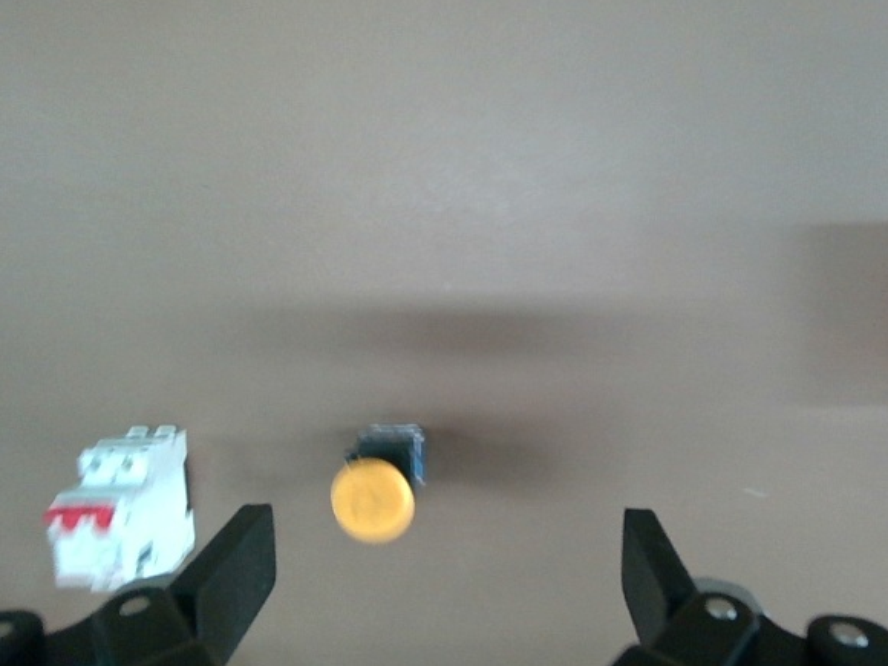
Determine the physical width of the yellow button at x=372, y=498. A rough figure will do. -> 4 centimeters
